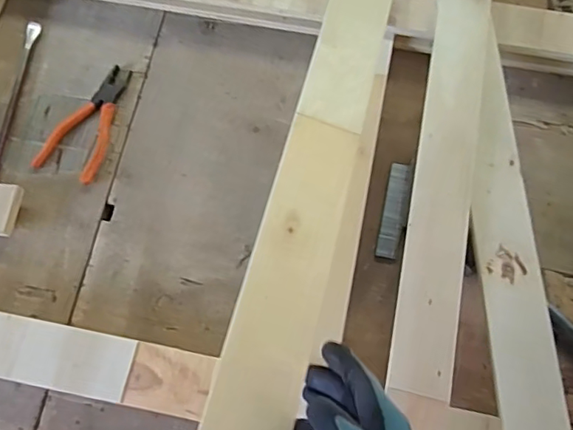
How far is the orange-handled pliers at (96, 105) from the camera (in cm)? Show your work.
Opposite edges: (132, 73), (80, 177)
True span across the view ≈ 17.2 cm
Span in the image = √((132 − 80)² + (177 − 73)²) = 116 px
Focal length ≈ 520 px
Depth = focal length × true span / span in the image = 520 × 17.2 / 116 = 77.1 cm
